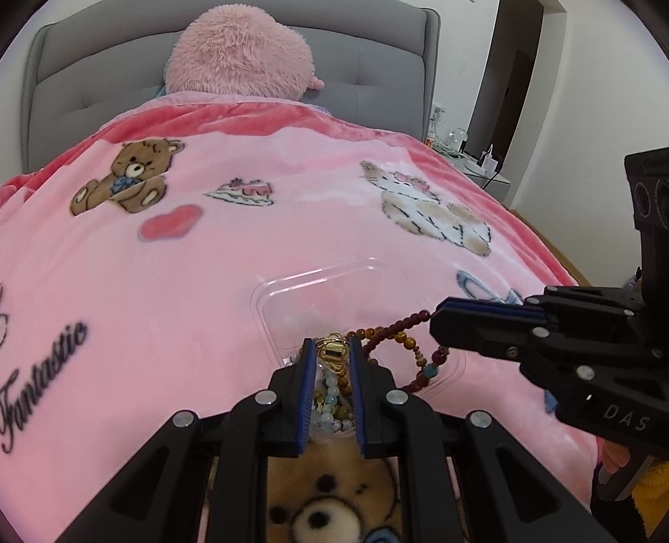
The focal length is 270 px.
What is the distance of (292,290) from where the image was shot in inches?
9.26

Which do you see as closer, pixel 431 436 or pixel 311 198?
pixel 431 436

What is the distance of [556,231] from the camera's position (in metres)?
1.579

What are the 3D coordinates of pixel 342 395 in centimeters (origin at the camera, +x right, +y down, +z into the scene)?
(0.5, 8.4, 17.1)

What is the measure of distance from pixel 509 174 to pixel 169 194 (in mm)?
2381

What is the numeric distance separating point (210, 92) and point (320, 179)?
393mm

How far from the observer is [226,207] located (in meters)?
0.310

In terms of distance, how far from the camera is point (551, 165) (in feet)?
4.879

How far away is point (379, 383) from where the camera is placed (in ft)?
0.287

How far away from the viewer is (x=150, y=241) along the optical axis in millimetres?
239

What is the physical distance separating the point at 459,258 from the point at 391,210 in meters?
0.114

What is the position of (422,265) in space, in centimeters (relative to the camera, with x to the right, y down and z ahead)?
(9.6, -0.7, 28.4)

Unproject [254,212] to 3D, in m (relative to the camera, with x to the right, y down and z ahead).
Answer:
(-0.097, -0.073, 0.313)

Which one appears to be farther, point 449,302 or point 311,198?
point 311,198

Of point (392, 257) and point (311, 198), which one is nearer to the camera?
point (392, 257)

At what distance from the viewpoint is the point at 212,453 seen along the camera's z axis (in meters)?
0.060

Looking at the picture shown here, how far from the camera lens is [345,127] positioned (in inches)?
23.36

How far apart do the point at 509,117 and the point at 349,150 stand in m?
3.980

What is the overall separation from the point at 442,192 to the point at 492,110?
3.830 meters

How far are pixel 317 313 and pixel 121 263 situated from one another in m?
0.206

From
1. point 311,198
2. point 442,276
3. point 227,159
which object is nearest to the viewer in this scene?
point 442,276

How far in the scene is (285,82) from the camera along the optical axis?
0.577 meters

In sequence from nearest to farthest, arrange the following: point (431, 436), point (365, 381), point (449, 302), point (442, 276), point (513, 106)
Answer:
point (431, 436) → point (365, 381) → point (449, 302) → point (442, 276) → point (513, 106)
